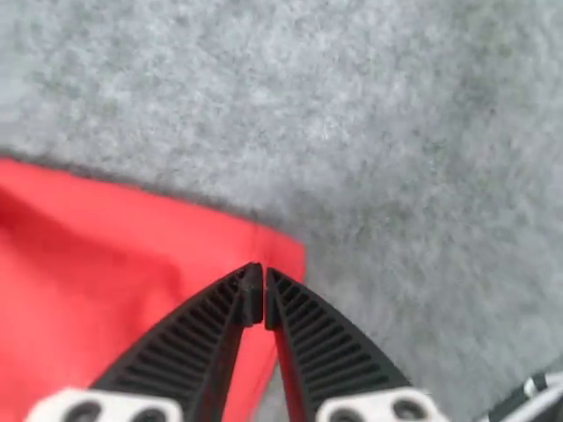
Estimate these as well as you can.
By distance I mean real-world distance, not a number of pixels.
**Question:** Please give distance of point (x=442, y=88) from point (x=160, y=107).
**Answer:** 9.6 centimetres or so.

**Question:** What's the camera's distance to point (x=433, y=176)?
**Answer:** Looks like 14.5 centimetres.

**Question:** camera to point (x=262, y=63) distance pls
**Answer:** Somewhere near 12.9 centimetres.

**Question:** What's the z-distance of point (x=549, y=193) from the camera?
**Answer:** Somewhere near 15.4 centimetres.

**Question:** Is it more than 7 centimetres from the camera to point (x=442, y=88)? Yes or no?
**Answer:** yes

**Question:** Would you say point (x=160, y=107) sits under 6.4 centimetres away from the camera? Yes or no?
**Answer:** no

